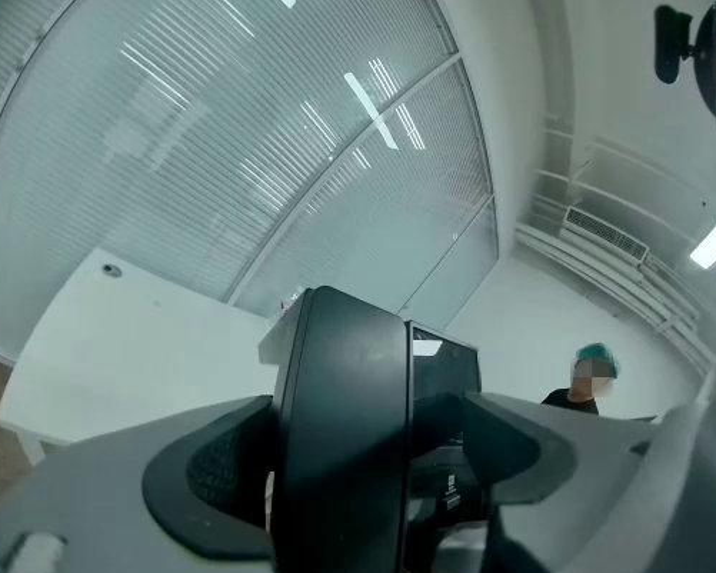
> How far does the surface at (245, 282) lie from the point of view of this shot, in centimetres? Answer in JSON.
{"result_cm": 85.5}
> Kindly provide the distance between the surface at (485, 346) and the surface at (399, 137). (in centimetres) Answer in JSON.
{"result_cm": 228.2}
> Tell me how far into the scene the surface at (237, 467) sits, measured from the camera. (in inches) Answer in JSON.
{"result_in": 2.4}
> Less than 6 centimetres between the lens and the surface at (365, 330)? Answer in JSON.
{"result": false}
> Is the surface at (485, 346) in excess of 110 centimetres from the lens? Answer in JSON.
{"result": true}
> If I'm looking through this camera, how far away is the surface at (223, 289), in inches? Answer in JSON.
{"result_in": 33.2}
